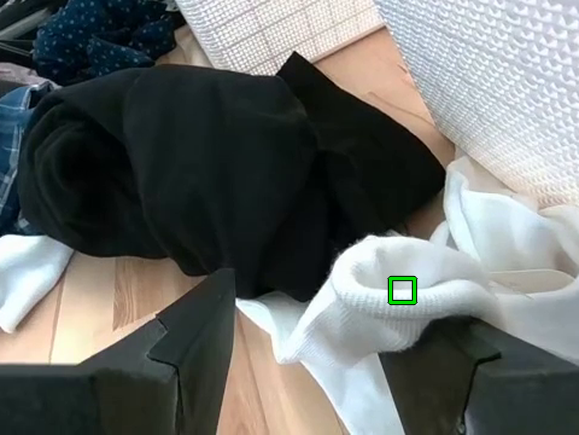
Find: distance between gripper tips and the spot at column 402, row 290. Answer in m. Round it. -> 0.04 m.
